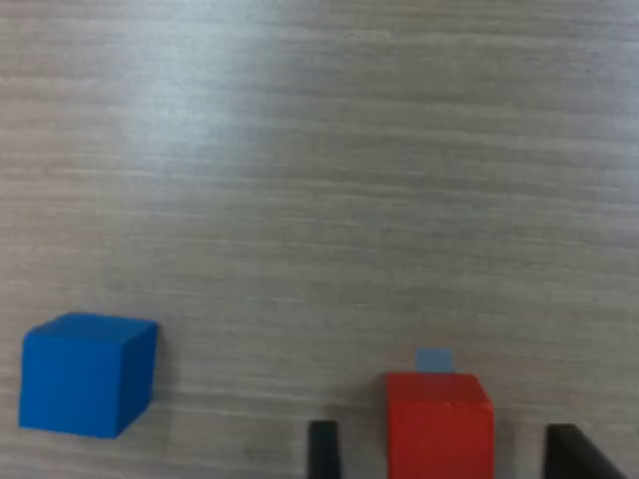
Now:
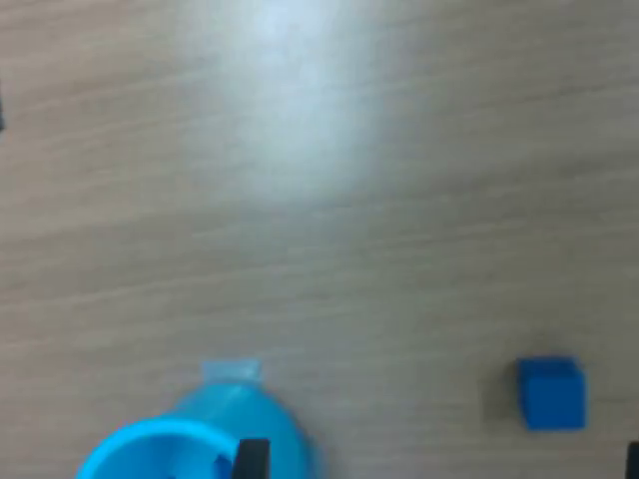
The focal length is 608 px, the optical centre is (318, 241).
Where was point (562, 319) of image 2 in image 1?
[148, 261]
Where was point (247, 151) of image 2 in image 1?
out of view
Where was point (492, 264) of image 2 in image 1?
[53, 151]
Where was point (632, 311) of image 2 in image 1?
[255, 264]
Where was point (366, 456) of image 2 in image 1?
out of view
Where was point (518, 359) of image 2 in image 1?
[68, 316]
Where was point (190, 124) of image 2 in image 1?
out of view
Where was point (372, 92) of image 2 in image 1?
out of view
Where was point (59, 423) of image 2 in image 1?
out of view
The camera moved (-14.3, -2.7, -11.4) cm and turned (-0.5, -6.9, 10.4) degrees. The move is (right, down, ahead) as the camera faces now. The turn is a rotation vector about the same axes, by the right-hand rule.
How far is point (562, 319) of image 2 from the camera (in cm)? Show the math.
Match in image 1: (148, 261)
Lens distortion: small
With the camera's turn undone = (148, 261) rotated by (0.5, 6.9, -10.4) degrees = (230, 278)
Shift in x = 230 - 562 = -332 px
Pixels from centre = 230 - 318 = -88 px
Depth = (focal length × move right - pixels from centre × move ahead) / shift = (608 × (-14.3) - (-88) × (-11.4)) / (-332) = (-8694.4 - 1003.2) / (-332) = -9697.6 / (-332) = 29.2 cm
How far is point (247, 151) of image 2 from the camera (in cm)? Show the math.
Match in image 1: out of view, so can't triangulate
Depth by eye ≈ 31.5 cm
